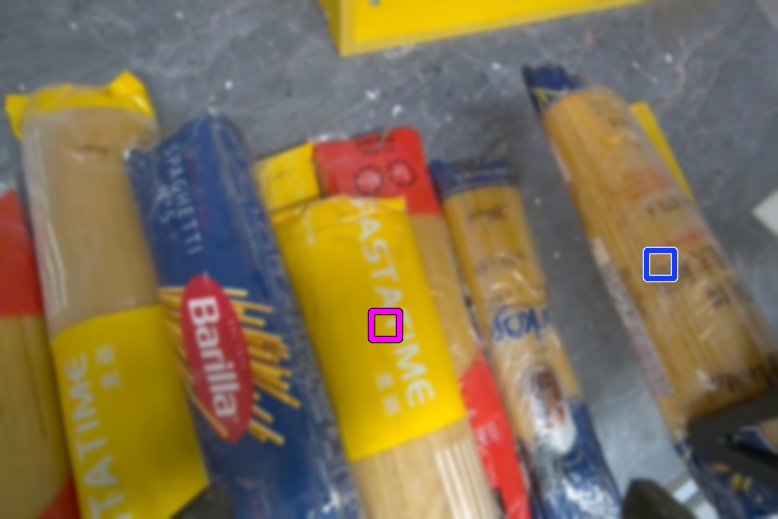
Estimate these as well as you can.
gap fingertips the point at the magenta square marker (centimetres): 15.0
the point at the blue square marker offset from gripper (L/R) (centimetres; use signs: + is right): 13.1
